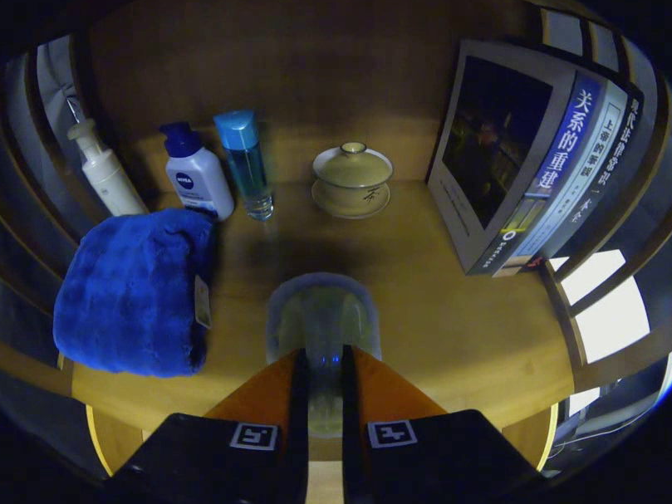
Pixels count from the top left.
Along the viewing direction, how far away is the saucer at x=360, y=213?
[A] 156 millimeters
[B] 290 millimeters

[B] 290 millimeters

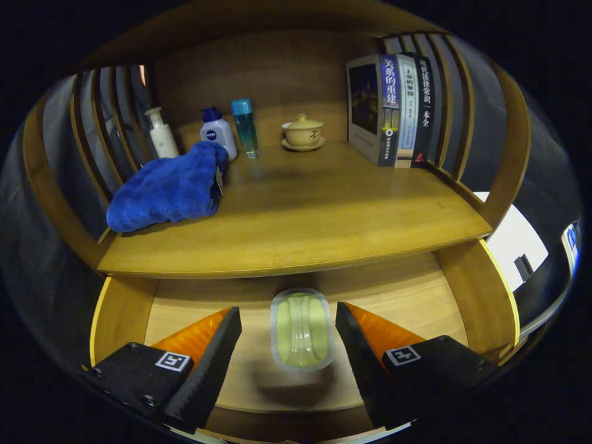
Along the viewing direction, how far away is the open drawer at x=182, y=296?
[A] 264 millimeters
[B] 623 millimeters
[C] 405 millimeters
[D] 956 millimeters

[A] 264 millimeters

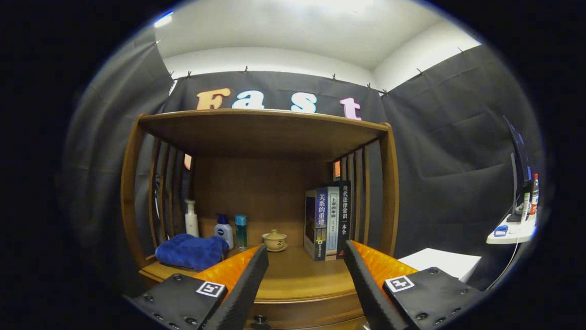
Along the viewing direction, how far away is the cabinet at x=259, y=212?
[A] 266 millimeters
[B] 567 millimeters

[B] 567 millimeters

